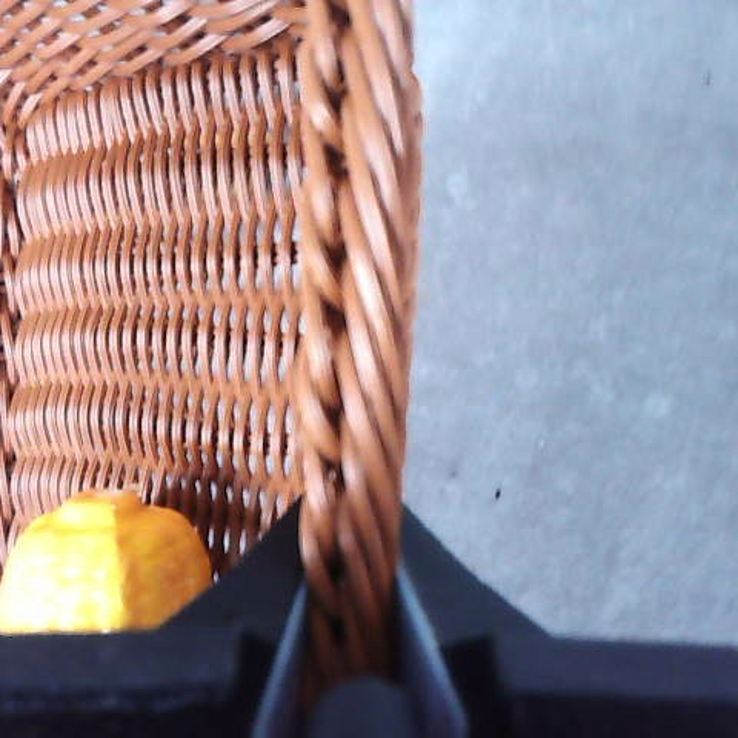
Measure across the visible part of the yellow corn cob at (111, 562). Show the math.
Real size ≈ 4.4 cm
Opposite edges: (5, 562), (209, 562)
Apparent size = 209 - 5 = 204 px
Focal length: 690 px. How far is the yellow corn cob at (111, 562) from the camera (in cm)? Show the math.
Distance = focal length · real size / apparent size = 690 · 4.4 / 204 = 14.9 cm
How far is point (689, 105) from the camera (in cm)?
36.1
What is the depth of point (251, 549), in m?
0.100
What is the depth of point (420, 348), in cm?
37.7
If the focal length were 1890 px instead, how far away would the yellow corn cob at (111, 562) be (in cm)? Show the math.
Distance = focal length · real size / apparent size = 1890 · 4.4 / 204 = 40.8 cm
